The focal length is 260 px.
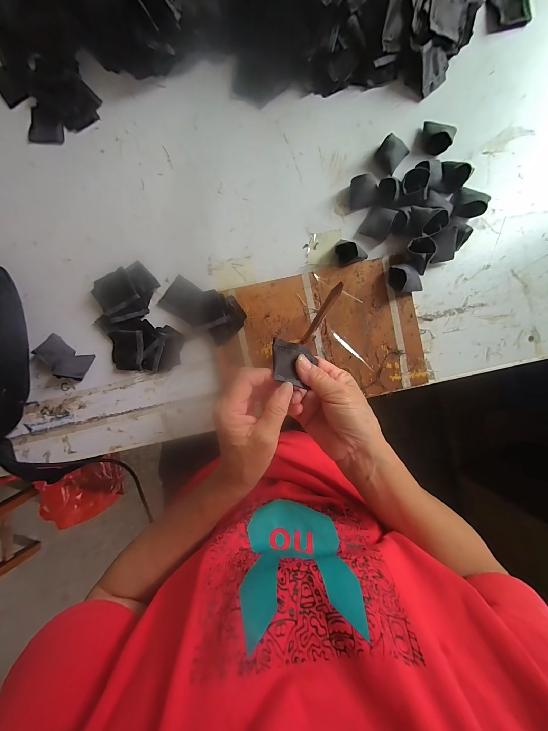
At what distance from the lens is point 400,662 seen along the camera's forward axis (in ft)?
0.514

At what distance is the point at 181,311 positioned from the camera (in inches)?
14.07

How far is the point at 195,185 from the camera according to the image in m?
0.360

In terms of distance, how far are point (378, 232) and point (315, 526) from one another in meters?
0.357

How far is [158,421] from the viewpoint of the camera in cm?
36.8

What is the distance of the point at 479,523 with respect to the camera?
32.66 inches

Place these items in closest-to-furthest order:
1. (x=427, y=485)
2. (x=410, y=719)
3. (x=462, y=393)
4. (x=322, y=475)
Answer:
(x=410, y=719), (x=322, y=475), (x=462, y=393), (x=427, y=485)

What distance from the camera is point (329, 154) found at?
357 mm

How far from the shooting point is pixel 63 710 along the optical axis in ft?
0.525

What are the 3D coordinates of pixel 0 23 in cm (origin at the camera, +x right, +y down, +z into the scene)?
(-37.7, -47.2, 35.8)

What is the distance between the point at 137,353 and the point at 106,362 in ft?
0.179

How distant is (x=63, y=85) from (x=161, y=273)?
28.3 centimetres

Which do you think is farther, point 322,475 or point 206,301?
point 206,301

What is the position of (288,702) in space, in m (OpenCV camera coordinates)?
(0.008, 0.195, 0.151)

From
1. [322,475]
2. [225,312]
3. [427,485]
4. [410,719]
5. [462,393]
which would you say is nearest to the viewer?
[410,719]

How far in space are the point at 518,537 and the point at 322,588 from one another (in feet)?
2.874

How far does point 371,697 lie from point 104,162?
594 millimetres

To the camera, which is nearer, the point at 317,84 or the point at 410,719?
the point at 410,719

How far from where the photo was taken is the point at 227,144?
14.11 inches

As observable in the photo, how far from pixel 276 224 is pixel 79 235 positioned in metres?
0.278

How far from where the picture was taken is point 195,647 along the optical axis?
17.0 centimetres

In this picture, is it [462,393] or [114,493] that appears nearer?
[462,393]

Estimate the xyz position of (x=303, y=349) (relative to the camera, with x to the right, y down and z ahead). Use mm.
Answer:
(30, -16, 271)
